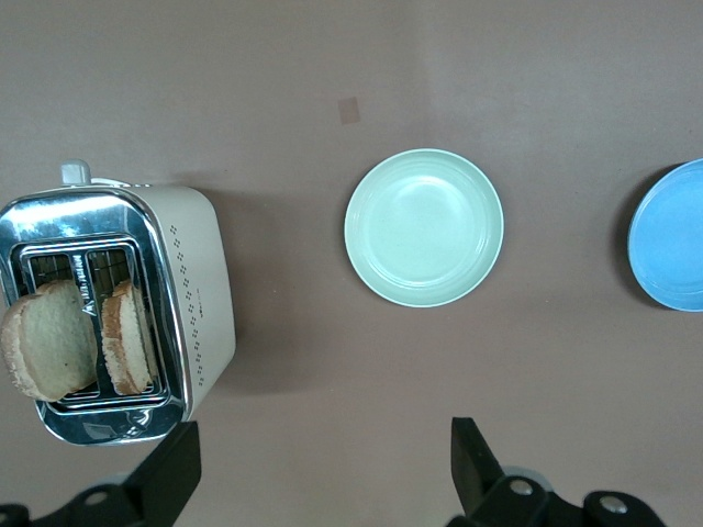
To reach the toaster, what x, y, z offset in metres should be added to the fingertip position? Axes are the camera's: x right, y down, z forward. -0.216, -0.093, 0.205
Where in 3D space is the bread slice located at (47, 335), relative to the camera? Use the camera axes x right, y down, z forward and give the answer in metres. -0.271, 0.059, 0.372
